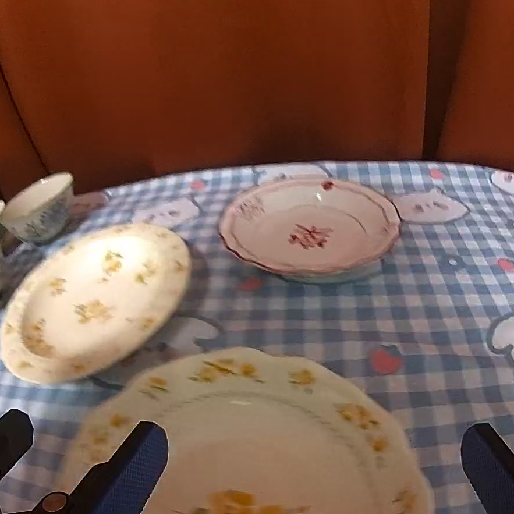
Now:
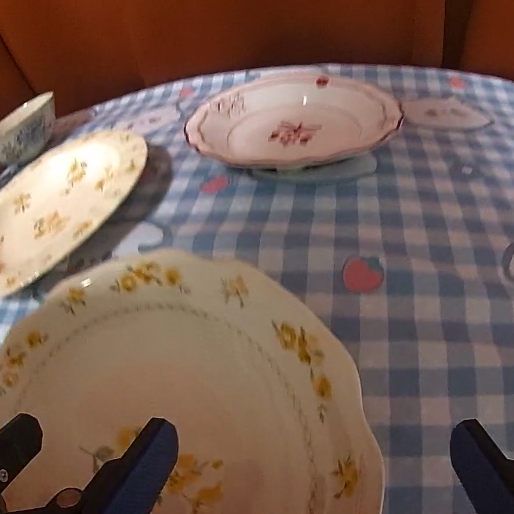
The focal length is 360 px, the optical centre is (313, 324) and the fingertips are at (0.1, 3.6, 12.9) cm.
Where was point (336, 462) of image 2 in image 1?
[395, 494]
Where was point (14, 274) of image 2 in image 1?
[80, 360]
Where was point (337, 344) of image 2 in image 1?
[387, 415]
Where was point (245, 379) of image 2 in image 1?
[315, 446]
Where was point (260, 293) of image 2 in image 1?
[323, 381]
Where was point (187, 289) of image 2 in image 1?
[261, 379]
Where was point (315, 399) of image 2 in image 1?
[373, 454]
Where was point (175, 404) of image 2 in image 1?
[259, 469]
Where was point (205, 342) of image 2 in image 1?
[279, 420]
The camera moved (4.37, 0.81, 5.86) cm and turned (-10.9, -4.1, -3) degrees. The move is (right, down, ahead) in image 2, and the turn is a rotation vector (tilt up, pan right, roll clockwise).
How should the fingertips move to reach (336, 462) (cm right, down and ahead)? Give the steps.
Same point in image 1: (395, 494)
Lens distortion: too large to triangulate
Depth by eye ≈ 12.3 cm
Right of the camera ≈ 0.8 cm
Down from the camera ≈ 5.0 cm
From the fingertips = (right, down, depth) - fingertips = (0.8, 5.0, 12.3) - (0.1, 3.6, 12.9) = (0.7, 1.4, -0.6) cm
Would closing now pinch that exact spot? maybe
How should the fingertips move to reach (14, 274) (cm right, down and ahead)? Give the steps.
Same point in image 1: (80, 360)
Lens distortion: too large to triangulate
Depth by eye ≈ 17.4 cm
Right of the camera ≈ -19.8 cm
Down from the camera ≈ -3.3 cm
From the fingertips = (right, down, depth) - fingertips = (-19.8, -3.3, 17.4) - (0.1, 3.6, 12.9) = (-19.9, -6.9, 4.5) cm
Would closing now pinch that exact spot? no
